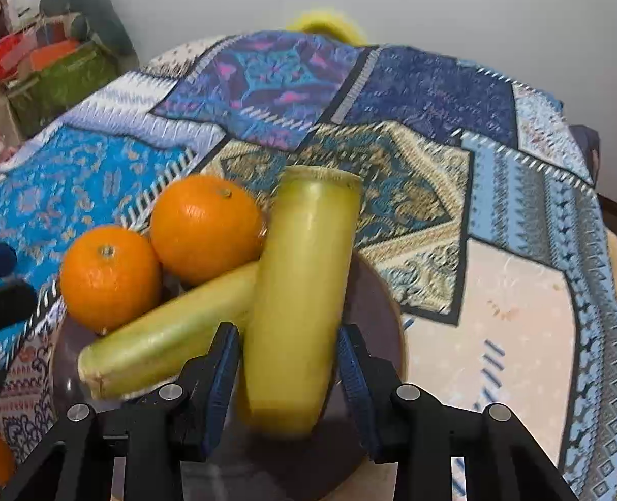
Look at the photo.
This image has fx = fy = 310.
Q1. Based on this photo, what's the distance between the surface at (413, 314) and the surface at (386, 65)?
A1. 13.8 inches

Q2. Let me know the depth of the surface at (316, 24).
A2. 36.0 inches

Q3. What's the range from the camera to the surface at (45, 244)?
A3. 7.9 inches

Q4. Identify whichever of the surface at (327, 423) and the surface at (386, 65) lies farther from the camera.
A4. the surface at (386, 65)

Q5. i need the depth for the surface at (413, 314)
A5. 6.8 inches

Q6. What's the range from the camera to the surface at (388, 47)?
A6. 15.7 inches

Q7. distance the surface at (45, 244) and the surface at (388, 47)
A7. 19.9 inches

